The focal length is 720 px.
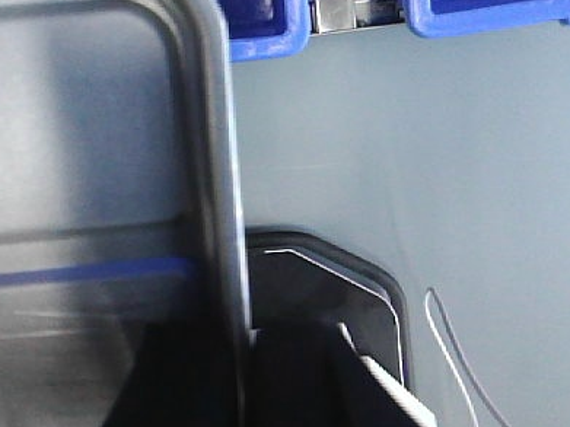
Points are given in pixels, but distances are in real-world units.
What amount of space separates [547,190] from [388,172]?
191mm

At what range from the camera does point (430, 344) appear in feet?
4.278

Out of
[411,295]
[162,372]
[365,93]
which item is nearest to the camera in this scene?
[162,372]

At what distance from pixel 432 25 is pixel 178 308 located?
0.684 meters

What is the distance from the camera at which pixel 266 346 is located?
0.369ft

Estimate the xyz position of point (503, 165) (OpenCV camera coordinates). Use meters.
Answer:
(0.270, -0.061, 0.920)

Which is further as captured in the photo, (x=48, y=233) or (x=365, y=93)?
(x=365, y=93)

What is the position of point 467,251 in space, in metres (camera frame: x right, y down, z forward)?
(0.228, 0.047, 0.936)

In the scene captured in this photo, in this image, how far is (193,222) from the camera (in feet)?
0.375

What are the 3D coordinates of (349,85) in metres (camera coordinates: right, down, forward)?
(0.081, -0.164, 0.916)

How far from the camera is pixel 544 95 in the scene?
3.311ft

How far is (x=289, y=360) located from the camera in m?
0.108

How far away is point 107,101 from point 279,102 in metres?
0.941

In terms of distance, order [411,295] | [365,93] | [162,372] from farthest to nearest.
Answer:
[411,295] > [365,93] > [162,372]

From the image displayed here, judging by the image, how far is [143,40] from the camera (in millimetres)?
107

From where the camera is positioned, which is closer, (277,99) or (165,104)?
(165,104)

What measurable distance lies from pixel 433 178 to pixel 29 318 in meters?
0.838

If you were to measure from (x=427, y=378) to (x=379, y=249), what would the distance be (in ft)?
0.887

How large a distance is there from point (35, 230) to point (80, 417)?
0.034 metres

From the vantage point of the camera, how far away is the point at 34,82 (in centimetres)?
10.6

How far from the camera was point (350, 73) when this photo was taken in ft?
2.980

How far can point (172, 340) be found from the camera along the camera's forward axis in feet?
0.362

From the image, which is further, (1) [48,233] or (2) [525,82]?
(2) [525,82]
